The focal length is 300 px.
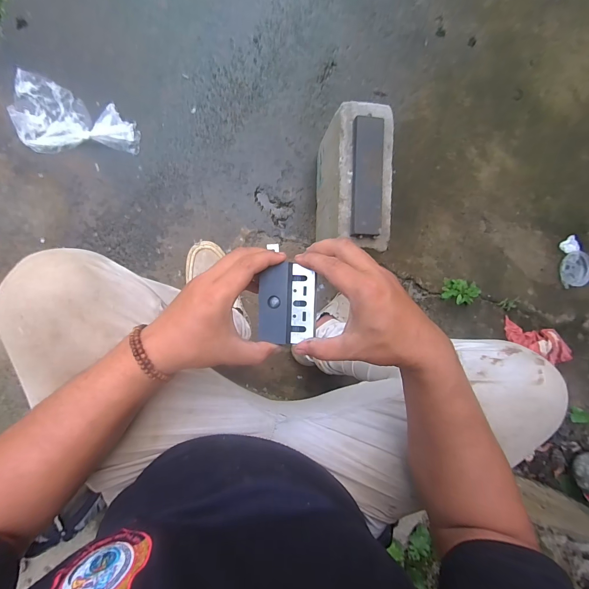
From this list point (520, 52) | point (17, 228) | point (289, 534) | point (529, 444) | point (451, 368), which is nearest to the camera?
point (289, 534)

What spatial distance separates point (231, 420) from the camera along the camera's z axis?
38.1cm

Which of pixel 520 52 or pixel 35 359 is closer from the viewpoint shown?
pixel 35 359

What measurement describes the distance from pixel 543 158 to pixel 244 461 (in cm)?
99.5

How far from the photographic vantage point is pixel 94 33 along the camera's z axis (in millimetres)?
658

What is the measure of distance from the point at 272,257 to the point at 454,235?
2.136ft

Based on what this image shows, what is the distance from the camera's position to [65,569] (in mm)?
188

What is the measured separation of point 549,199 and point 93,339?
103.1cm

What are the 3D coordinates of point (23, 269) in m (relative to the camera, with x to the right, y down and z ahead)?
(-0.256, -0.023, 0.278)

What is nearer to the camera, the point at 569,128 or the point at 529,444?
the point at 529,444

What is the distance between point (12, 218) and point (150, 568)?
0.779m

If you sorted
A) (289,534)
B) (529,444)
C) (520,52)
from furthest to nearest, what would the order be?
(520,52), (529,444), (289,534)

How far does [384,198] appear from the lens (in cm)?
54.7

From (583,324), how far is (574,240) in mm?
227

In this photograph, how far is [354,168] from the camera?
0.536 metres

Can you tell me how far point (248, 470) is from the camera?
28.7 cm

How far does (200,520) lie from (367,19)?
3.276ft

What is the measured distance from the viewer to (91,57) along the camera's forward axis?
661mm

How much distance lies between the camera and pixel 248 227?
2.347ft

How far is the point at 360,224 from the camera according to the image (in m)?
0.527

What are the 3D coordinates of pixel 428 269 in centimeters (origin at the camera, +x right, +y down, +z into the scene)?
(34.2, -6.3, 77.7)

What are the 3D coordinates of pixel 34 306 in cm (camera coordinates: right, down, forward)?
(-23.6, 1.2, 26.6)
